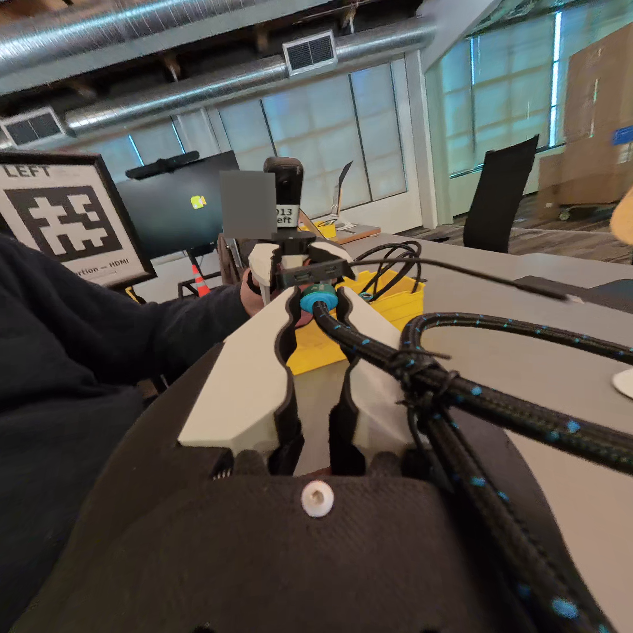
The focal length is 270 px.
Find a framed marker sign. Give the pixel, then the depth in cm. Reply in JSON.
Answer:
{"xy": [65, 219], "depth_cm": 58.6}

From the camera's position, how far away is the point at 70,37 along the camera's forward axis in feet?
7.373

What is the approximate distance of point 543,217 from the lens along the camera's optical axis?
3.565 metres

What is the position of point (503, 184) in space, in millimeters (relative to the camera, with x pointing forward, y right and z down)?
(1125, 794, -561)

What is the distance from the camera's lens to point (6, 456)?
0.200 meters

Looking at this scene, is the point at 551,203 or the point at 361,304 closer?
the point at 361,304

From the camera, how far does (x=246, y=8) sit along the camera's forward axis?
242.3 cm

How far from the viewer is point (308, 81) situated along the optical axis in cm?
438.0

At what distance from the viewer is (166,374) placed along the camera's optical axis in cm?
48.0

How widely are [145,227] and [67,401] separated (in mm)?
3937

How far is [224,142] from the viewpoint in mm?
4497

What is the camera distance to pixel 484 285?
25.55 inches

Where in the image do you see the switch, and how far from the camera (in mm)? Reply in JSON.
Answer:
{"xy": [311, 272], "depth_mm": 213}

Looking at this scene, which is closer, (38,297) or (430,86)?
(38,297)

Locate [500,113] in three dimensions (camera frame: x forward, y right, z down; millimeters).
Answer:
(4669, 3243, -3573)

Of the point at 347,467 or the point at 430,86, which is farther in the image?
the point at 430,86

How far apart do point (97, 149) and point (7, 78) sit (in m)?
1.921

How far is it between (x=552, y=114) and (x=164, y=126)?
256.68 inches

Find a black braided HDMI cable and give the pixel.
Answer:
(513, 418)

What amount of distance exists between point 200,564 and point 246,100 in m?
5.706
